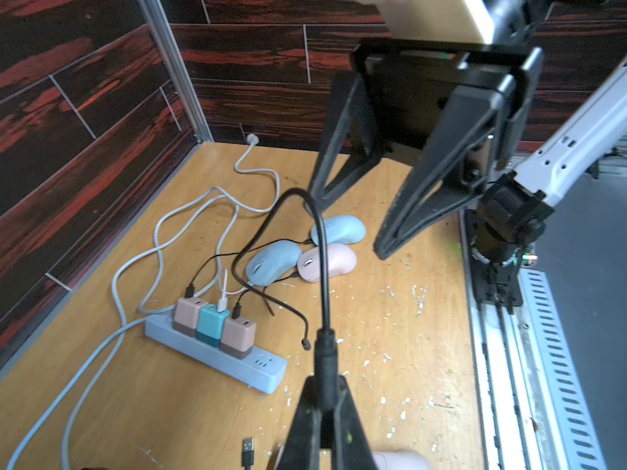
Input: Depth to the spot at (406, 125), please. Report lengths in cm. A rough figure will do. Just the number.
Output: 17
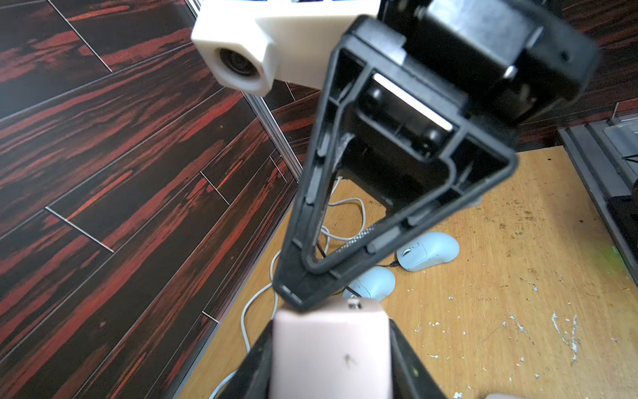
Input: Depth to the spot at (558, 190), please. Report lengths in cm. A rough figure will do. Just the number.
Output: 38
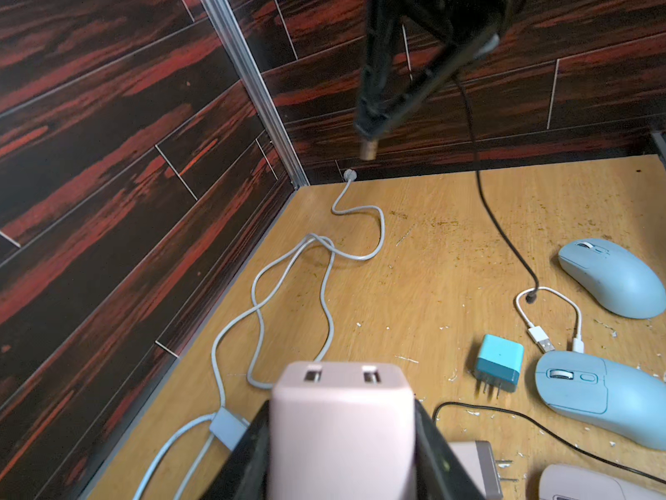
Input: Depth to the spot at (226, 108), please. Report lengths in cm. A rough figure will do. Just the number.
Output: 60
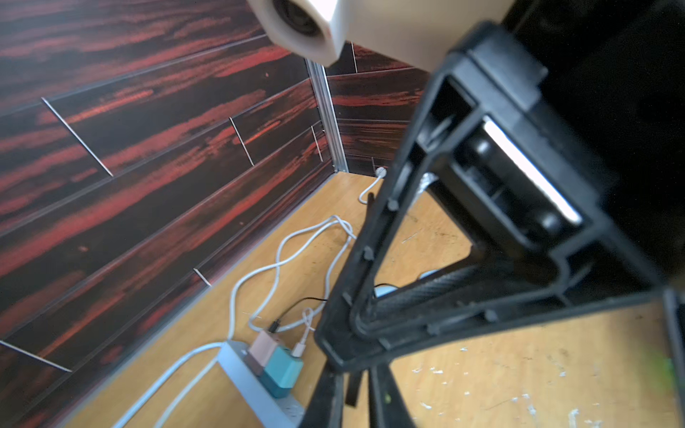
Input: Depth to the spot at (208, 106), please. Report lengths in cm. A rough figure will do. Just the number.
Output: 48
